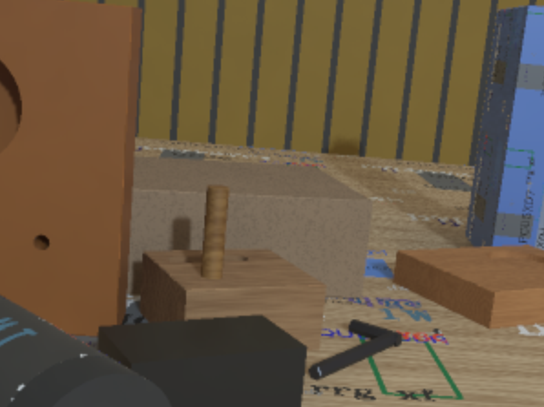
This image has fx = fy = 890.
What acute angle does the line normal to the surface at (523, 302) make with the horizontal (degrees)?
0 deg
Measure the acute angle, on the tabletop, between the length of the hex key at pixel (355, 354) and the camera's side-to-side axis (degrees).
53 deg
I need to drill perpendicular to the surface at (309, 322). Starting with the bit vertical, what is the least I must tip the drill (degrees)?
90 deg
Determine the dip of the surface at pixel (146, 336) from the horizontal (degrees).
0 deg
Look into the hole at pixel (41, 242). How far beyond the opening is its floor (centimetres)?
1.2 centimeters
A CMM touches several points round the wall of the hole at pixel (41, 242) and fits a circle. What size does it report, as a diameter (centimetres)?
0.7 centimeters
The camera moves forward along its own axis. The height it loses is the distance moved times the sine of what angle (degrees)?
11 deg
